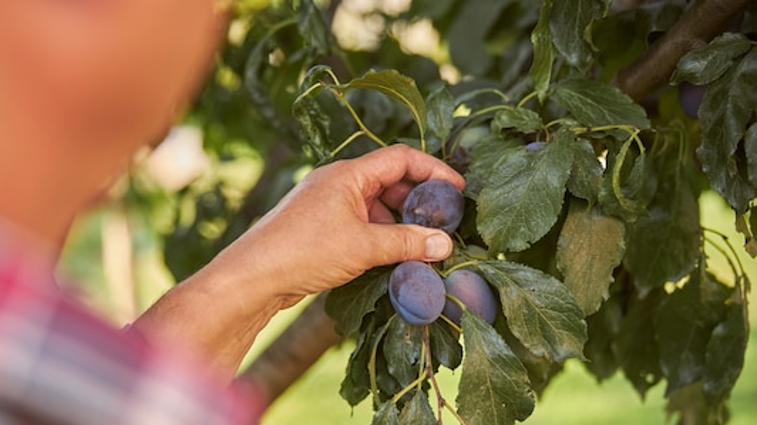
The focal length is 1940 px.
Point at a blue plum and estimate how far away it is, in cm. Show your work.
Position in the image: (416, 292)
Endpoints: (404, 262), (429, 321)
Span in the image = √((429 - 404)² + (321 - 262)²) = 64 px
True span ≈ 4.1 cm
Depth = focal length · true span / span in the image = 1940 · 4.1 / 64 = 124.3 cm
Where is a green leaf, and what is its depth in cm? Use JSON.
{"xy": [491, 385], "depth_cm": 123.0}
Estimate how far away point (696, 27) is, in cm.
133.4
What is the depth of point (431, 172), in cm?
129.7
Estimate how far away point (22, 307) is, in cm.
79.0
